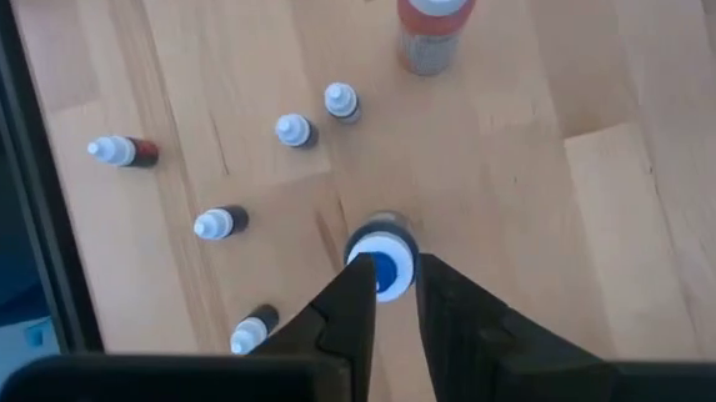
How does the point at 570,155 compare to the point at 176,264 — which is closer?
the point at 570,155

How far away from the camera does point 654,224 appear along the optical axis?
0.751ft

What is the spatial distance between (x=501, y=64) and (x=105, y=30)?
24.7 centimetres

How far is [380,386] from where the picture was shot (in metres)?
0.25

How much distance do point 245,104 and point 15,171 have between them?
158mm

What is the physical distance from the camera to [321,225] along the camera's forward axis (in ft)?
0.81

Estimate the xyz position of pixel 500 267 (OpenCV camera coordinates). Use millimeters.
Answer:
(84, 39, 238)

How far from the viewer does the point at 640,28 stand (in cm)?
22.5

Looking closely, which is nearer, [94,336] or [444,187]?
[444,187]

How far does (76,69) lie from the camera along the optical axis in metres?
0.26

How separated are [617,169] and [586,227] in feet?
0.12

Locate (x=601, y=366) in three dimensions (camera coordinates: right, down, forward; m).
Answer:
(0.025, 0.017, 0.042)

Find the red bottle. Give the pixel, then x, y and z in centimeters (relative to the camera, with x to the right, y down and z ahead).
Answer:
(434, 11), at (3.1, -7.6, 16.3)

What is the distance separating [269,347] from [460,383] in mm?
40

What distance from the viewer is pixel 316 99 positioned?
24.4 centimetres

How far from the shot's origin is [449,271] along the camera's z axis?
0.09m

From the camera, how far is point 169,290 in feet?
0.85

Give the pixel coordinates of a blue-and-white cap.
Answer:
[381,266]
